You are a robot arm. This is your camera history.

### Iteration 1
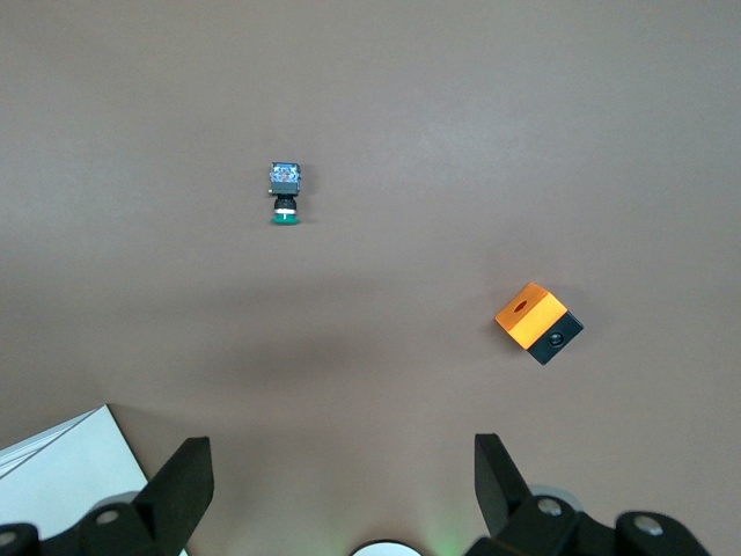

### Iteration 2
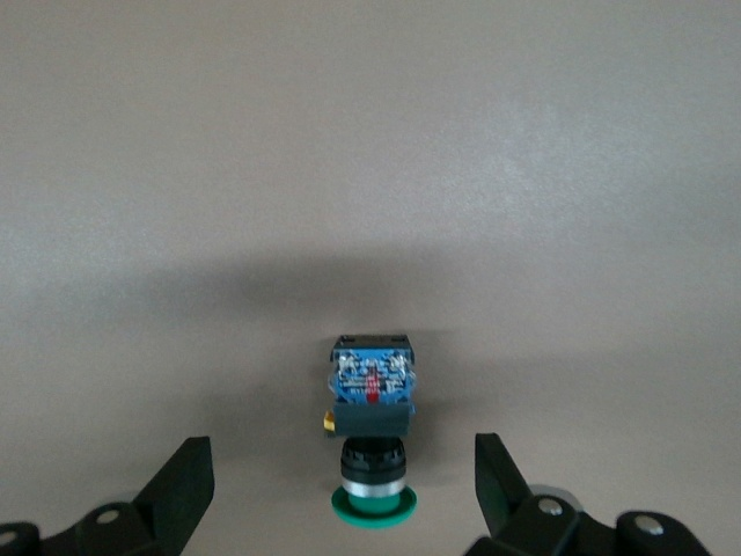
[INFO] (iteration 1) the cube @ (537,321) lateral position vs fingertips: Right: 21.7 cm.
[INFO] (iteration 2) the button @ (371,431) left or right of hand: Right.
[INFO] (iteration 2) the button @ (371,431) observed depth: 18.6 cm.
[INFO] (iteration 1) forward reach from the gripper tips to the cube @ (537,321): 38.4 cm.
